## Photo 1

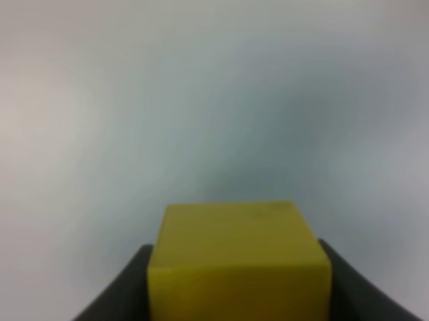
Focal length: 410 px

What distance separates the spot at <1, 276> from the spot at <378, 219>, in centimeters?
18.8
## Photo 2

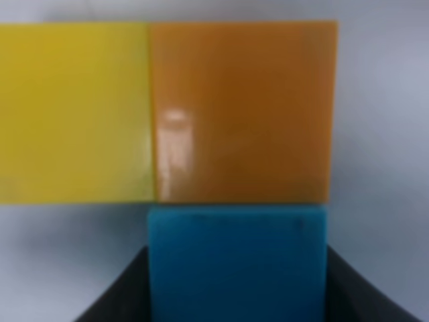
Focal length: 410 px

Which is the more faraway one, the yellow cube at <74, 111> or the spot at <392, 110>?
spot at <392, 110>
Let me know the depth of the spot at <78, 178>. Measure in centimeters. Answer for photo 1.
18.7
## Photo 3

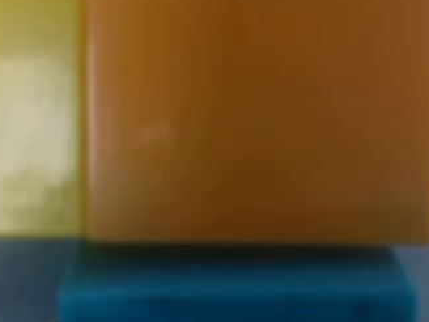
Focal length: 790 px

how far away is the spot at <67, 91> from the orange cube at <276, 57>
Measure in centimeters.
2.5
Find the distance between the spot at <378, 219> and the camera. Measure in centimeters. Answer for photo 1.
22.0
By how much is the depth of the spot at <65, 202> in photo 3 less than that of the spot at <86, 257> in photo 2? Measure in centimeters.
4.6
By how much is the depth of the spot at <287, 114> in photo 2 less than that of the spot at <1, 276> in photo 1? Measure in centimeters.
8.3
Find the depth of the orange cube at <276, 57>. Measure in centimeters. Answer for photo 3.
9.2
